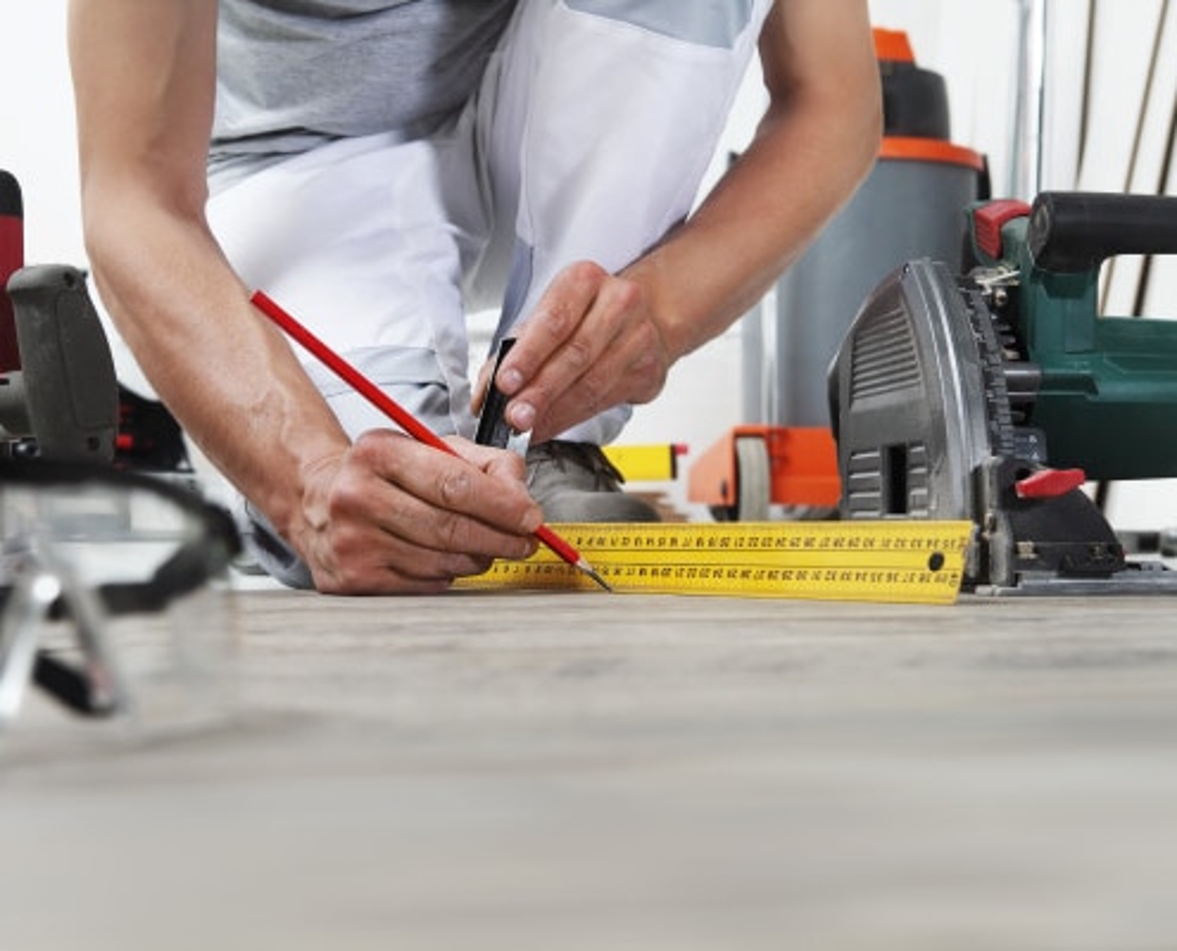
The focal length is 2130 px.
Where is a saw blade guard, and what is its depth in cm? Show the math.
Position in the image: (909, 400)
Edges: (904, 517), (919, 260)
Span in the image = sqrt((919 - 904)**2 + (517 - 260)**2) = 257 px
True span ~ 11.1 cm
Distance = focal length * true span / span in the image = 2130 * 11.1 / 257 = 92.0 cm
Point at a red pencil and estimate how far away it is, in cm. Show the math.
Position in the image: (398, 414)
Edges: (250, 295), (607, 586)
Span in the image = sqrt((607 - 250)**2 + (586 - 295)**2) = 461 px
True span ~ 18.0 cm
Distance = focal length * true span / span in the image = 2130 * 18.0 / 461 = 83.2 cm
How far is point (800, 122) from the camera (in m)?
1.147
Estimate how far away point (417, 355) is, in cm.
103.5
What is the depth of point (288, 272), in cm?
107.4
